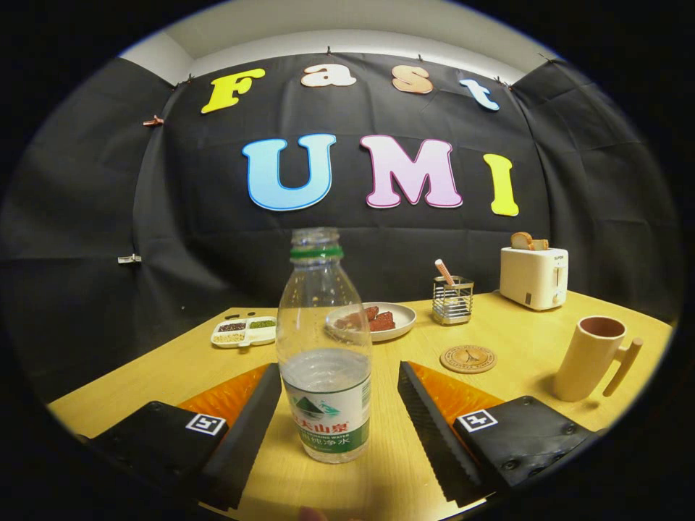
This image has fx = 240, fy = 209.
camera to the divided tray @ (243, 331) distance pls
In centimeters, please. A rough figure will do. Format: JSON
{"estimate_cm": 44}
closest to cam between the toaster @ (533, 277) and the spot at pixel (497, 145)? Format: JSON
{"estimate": "toaster @ (533, 277)"}
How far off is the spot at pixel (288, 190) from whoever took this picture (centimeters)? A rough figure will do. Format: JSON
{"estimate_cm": 70}
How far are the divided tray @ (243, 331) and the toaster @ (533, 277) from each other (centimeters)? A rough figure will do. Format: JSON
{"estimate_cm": 69}
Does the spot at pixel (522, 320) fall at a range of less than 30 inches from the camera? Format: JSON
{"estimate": true}
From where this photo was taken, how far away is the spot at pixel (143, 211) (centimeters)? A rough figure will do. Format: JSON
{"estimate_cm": 65}
